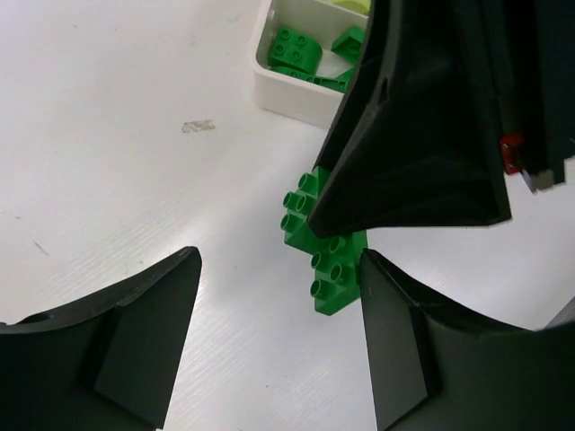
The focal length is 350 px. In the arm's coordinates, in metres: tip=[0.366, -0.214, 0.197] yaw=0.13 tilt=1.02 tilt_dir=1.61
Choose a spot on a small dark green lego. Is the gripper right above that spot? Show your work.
Small dark green lego: pixel (294, 49)
Spot straight below the gripper: (252, 261)
Error right in the picture ~ 0.032 m
Error up in the picture ~ 0.194 m
Picture right, in the arm's axes = (cos(yaw), sin(yaw)) = (cos(0.13), sin(0.13)) = (0.992, 0.130)
Picture up, in the arm's axes = (-sin(yaw), cos(yaw)) = (-0.130, 0.992)
Move = error right * picture right + error up * picture up = 0.032 * (0.992, 0.130) + 0.194 * (-0.130, 0.992) = (0.007, 0.197) m
New position = tip + move = (0.366, -0.214) + (0.007, 0.197) = (0.373, -0.017) m
Distance to move = sqrt(0.007**2 + 0.197**2) = 0.197 m
Lined up (within 0.02 m)? 0.197 >= 0.02, so no
